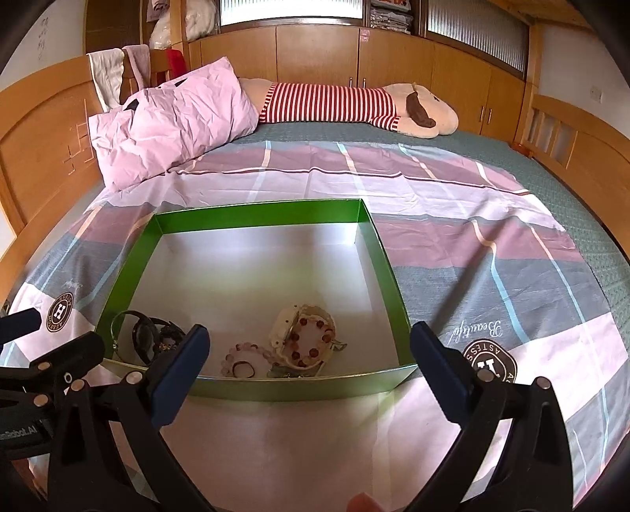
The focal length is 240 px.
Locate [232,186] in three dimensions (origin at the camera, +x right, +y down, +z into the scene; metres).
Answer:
(-0.160, -0.144, 0.466)

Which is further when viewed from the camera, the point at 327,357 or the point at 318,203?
the point at 318,203

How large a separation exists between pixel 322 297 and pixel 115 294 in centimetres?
23.0

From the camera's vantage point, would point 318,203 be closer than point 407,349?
No

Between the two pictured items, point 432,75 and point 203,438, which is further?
point 432,75

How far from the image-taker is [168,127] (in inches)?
19.68

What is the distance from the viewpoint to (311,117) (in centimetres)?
84.2

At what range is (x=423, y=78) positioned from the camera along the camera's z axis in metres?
0.870

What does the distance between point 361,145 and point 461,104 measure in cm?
90.0

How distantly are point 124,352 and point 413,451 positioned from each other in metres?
0.295

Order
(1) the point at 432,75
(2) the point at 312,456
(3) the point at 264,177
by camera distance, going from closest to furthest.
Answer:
(2) the point at 312,456 → (3) the point at 264,177 → (1) the point at 432,75

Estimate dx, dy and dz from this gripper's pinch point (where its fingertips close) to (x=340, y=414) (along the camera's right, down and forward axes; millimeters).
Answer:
(24, 102, 49)

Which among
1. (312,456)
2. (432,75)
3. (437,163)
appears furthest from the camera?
(432,75)

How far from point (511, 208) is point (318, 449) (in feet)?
2.030

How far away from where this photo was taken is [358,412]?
0.589 ft

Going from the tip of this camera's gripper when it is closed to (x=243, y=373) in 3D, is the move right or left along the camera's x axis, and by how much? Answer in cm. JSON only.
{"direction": "left", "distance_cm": 6.5}

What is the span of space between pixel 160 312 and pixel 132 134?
58.8 cm

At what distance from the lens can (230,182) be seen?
480 millimetres

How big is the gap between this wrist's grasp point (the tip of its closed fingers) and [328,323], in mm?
95

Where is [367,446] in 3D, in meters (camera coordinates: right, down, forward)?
(0.048, 0.161, 0.155)

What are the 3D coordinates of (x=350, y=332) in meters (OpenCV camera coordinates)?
(0.040, 0.078, 0.238)

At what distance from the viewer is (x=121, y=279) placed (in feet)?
0.654

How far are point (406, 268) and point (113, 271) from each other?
443 mm

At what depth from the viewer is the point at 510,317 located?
0.234m

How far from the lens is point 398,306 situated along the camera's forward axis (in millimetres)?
185

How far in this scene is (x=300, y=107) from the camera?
814mm

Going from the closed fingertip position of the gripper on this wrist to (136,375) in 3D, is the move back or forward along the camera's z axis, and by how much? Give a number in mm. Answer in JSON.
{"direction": "back", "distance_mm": 71}
